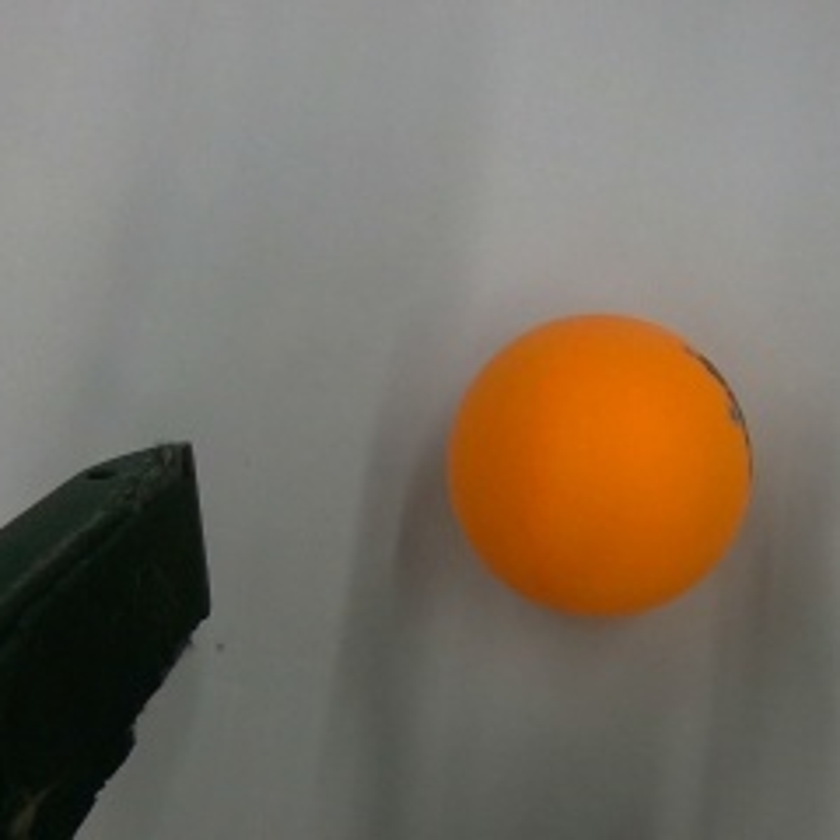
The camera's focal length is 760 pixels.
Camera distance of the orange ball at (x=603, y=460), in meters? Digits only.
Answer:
0.090
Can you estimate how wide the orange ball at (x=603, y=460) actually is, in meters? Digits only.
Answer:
0.039
